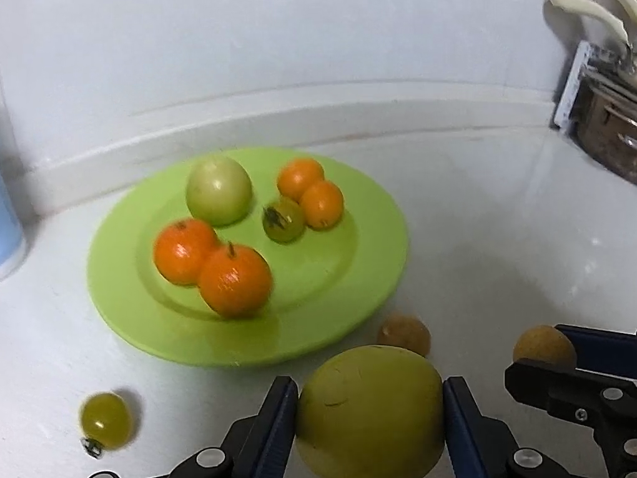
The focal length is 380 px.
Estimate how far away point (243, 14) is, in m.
0.26
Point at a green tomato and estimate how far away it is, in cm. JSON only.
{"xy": [107, 423], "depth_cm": 13.7}
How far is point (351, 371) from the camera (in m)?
0.11
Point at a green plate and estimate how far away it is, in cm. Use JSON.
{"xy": [333, 277], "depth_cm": 23.8}
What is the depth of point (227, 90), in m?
0.31
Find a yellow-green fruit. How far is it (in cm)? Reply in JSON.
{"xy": [371, 406], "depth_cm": 10.3}
